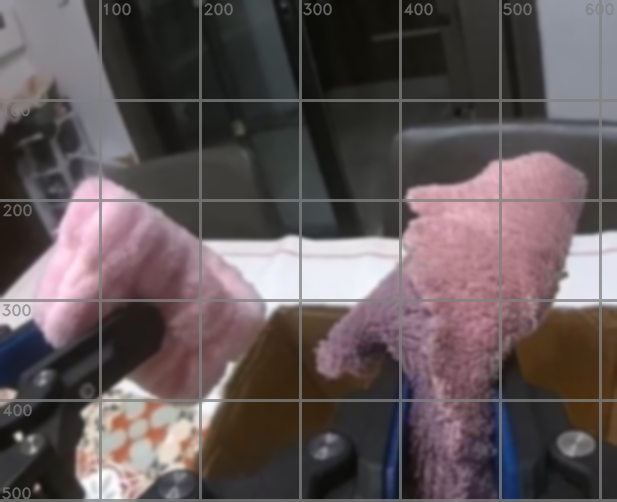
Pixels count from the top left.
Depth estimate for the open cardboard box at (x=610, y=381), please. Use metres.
Around 0.270 m.
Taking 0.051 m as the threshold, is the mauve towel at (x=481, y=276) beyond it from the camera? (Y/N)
Y
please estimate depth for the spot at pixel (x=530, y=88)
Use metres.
About 1.184 m.
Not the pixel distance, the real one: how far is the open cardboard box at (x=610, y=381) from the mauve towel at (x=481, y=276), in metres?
It comes to 0.240 m.
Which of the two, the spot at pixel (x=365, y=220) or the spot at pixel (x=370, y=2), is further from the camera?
Farther: the spot at pixel (x=370, y=2)
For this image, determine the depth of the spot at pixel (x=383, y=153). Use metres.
About 2.475 m.
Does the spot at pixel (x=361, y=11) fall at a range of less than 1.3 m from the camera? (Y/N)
N
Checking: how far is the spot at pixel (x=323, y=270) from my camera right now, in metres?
It's roughly 0.626 m from the lens.
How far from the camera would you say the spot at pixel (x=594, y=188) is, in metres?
Roughly 0.511 m.
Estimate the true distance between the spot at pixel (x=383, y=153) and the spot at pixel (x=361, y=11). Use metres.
Straight line: 1.287 m.
